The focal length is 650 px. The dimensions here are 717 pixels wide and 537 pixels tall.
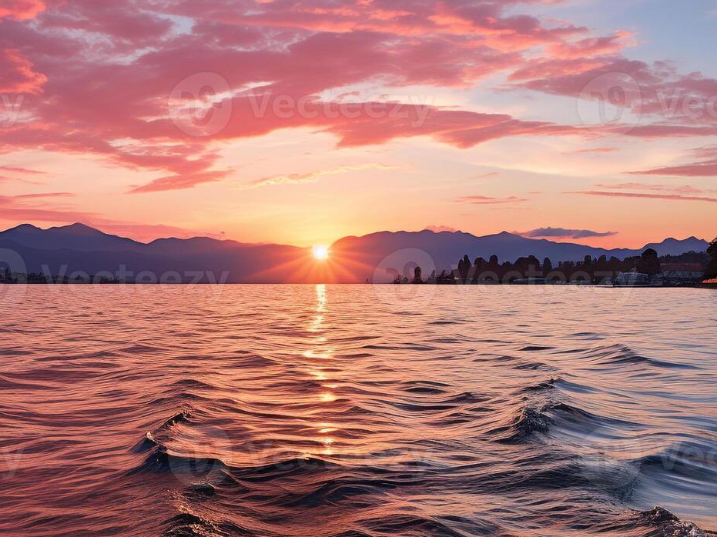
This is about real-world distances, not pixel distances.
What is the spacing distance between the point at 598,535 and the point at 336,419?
9.26m

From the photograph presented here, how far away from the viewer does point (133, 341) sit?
42731 mm

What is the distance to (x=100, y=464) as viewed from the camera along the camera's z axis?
12848 millimetres

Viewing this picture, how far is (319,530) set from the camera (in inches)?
360

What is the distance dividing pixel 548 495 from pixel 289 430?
718 centimetres

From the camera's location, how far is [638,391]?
22064 millimetres

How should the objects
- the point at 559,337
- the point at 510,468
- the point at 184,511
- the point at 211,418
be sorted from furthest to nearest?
the point at 559,337 → the point at 211,418 → the point at 510,468 → the point at 184,511

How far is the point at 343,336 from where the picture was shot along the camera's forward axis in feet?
159

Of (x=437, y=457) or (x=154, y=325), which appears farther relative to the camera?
(x=154, y=325)

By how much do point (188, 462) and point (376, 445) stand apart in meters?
4.20

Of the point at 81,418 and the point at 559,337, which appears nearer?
the point at 81,418

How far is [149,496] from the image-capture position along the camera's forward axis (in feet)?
34.9

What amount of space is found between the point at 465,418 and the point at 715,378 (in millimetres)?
13498

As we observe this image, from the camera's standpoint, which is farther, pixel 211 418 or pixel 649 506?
pixel 211 418

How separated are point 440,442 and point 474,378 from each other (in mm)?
10997

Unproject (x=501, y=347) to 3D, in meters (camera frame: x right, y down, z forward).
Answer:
(8.48, 4.76, 38.59)

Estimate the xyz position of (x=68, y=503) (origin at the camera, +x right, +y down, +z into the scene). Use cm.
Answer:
(-481, 391, 1051)

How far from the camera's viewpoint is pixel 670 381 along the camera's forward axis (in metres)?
24.4

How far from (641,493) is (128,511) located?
8397 millimetres

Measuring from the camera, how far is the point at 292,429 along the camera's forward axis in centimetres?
1606

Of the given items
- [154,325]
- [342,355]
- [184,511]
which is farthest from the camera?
[154,325]

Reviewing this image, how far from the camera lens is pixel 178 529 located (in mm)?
8902

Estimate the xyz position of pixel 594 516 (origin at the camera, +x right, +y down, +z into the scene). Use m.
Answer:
(3.53, 3.74, 9.63)
